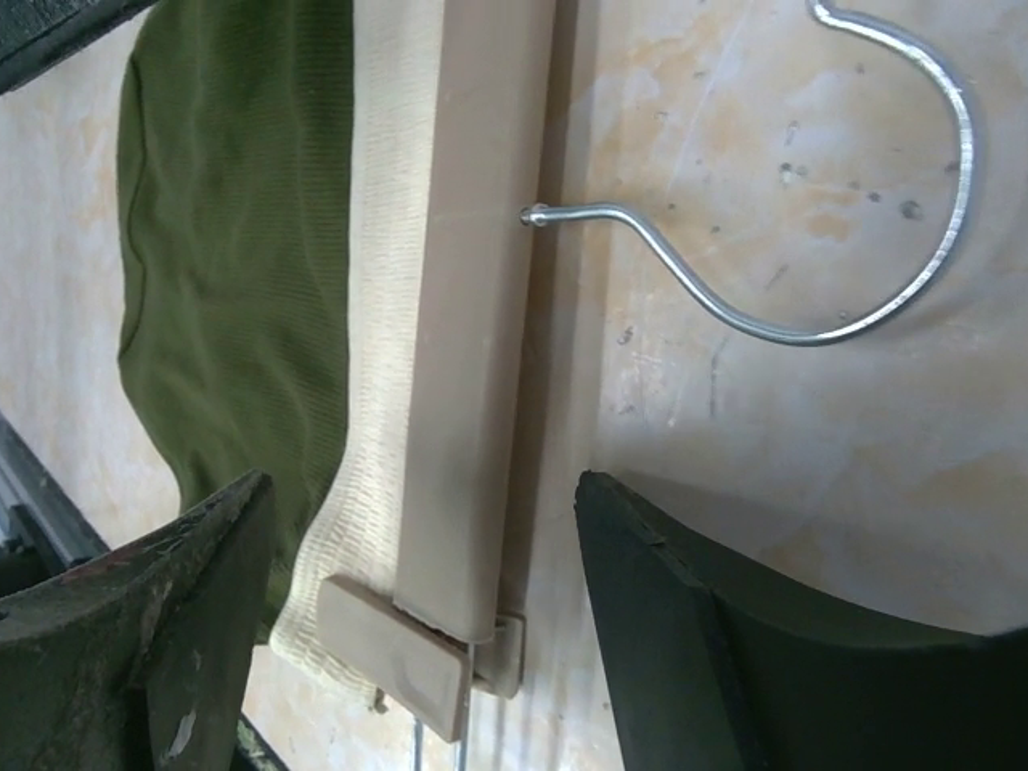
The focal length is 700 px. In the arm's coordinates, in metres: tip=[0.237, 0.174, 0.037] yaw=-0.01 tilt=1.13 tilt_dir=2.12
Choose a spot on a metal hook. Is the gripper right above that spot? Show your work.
Metal hook: pixel (604, 212)
Spot straight below the gripper: (467, 482)
Gap right in the picture ≈ 0.026 m
Gap up in the picture ≈ 0.057 m
Picture right, in the arm's axes = (cos(yaw), sin(yaw)) = (cos(-0.01), sin(-0.01)) = (1.000, -0.010)
Picture up, in the arm's axes = (-sin(yaw), cos(yaw)) = (0.010, 1.000)
Move = gap right × picture right + gap up × picture up = 0.026 × (1.000, -0.010) + 0.057 × (0.010, 1.000) = (0.027, 0.057) m
Goal = tip + move = (0.237, 0.174) + (0.027, 0.057) = (0.264, 0.231) m
Distance to move = √(0.027² + 0.057²) = 0.063 m
Lined up (within 0.02 m)? 0.063 ≥ 0.02, so no
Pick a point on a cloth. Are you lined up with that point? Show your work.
Cloth: pixel (236, 105)
Spot straight below the gripper: (467, 482)
Gap right in the picture ≈ -0.128 m
Gap up in the picture ≈ 0.125 m
Picture right, in the arm's axes = (cos(yaw), sin(yaw)) = (cos(-0.01), sin(-0.01)) = (1.000, -0.010)
Picture up, in the arm's axes = (-sin(yaw), cos(yaw)) = (0.010, 1.000)
Move = gap right × picture right + gap up × picture up = -0.128 × (1.000, -0.010) + 0.125 × (0.010, 1.000) = (-0.127, 0.126) m
Goal = tip + move = (0.237, 0.174) + (-0.127, 0.126) = (0.110, 0.300) m
Distance to move = √((-0.127)² + 0.126²) = 0.179 m
Lined up (within 0.02 m)? 0.179 ≥ 0.02, so no
